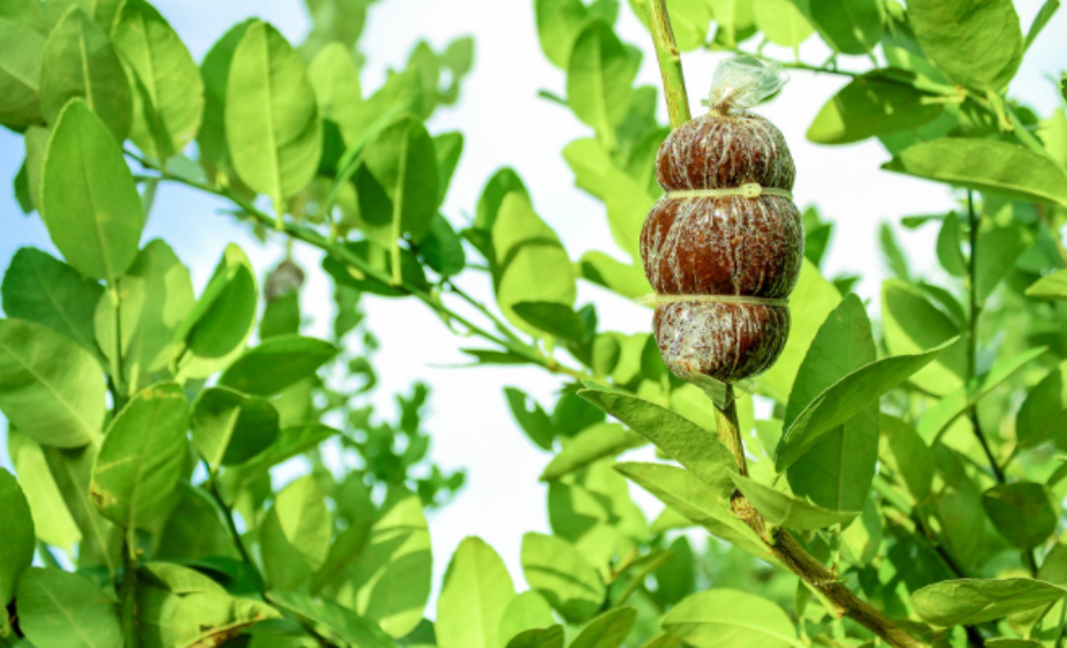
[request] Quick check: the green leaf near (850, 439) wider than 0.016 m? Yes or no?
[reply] Yes
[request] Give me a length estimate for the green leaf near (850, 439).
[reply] 0.089 m
